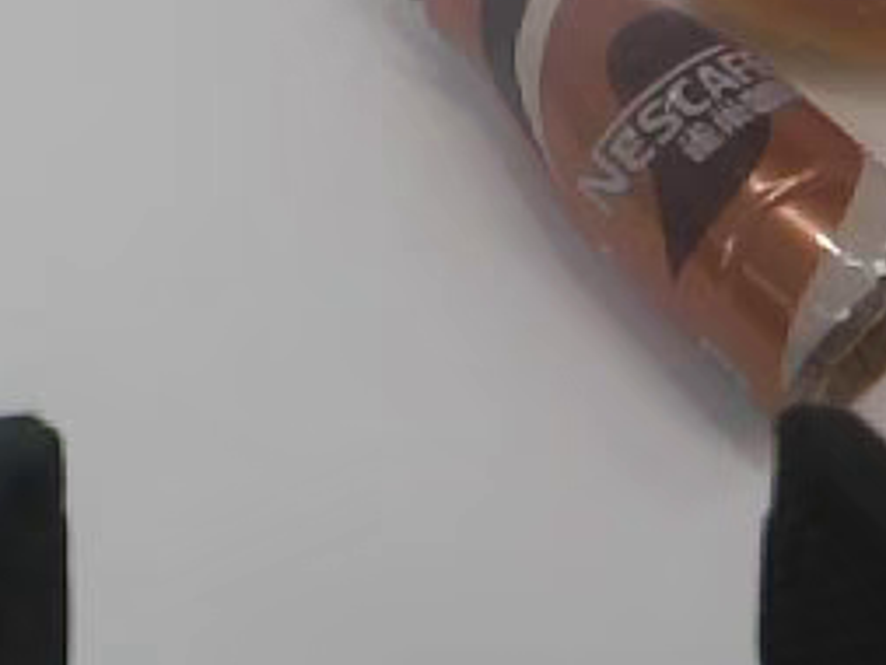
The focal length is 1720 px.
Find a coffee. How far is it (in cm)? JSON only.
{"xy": [677, 141], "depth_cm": 37.9}
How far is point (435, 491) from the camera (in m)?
0.382
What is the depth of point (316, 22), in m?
0.467
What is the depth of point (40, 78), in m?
0.450
